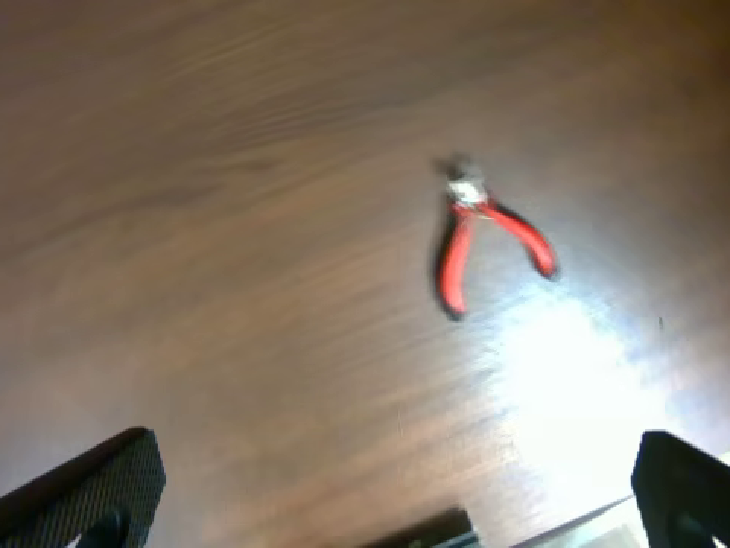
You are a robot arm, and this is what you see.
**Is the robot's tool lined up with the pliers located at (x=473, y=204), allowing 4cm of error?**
no

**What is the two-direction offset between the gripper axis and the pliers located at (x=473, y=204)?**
Move the gripper 51mm right and 23mm down.

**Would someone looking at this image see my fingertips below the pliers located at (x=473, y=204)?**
Yes.

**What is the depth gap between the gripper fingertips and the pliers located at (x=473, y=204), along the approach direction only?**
240mm ahead.

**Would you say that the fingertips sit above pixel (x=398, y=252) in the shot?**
No.

